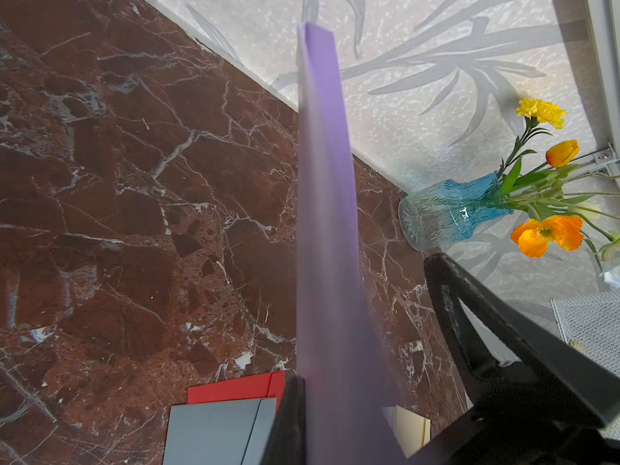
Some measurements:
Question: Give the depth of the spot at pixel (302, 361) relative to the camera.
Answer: about 0.091 metres

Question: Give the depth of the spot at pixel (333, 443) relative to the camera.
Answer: about 0.067 metres

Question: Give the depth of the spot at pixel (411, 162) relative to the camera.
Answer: about 0.695 metres

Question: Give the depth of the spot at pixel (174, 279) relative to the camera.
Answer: about 0.291 metres

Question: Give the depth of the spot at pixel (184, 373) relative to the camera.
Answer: about 0.276 metres

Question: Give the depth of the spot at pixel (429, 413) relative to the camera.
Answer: about 0.538 metres

